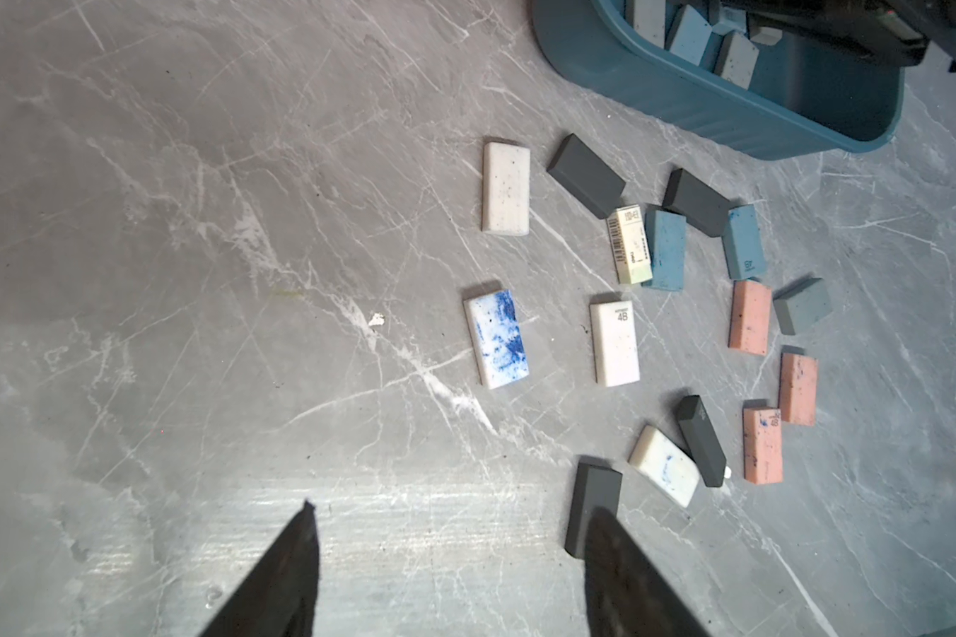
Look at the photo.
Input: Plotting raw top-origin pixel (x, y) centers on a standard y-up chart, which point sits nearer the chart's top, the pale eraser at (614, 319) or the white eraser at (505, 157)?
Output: the pale eraser
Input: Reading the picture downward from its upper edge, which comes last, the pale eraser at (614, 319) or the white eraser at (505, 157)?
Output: the pale eraser
